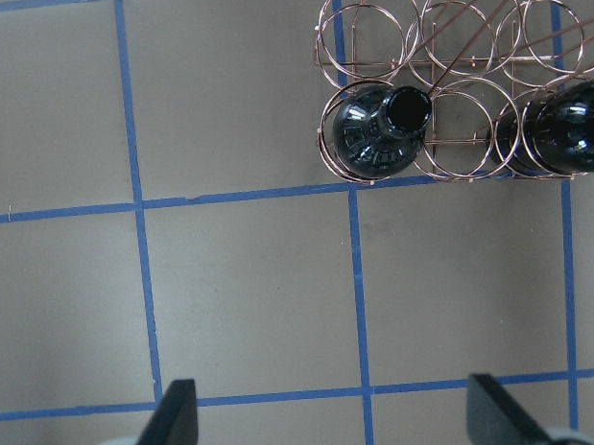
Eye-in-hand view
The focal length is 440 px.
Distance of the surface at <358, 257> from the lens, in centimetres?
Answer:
50.4 centimetres or so.
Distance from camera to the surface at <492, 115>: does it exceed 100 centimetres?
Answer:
no
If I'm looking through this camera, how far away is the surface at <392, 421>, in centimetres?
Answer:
It's 51.9 centimetres away.
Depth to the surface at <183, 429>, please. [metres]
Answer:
0.128 metres, roughly.
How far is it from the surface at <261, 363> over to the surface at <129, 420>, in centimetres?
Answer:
I get 17.5 centimetres.
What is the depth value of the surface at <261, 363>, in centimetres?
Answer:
The depth is 51.9 centimetres.
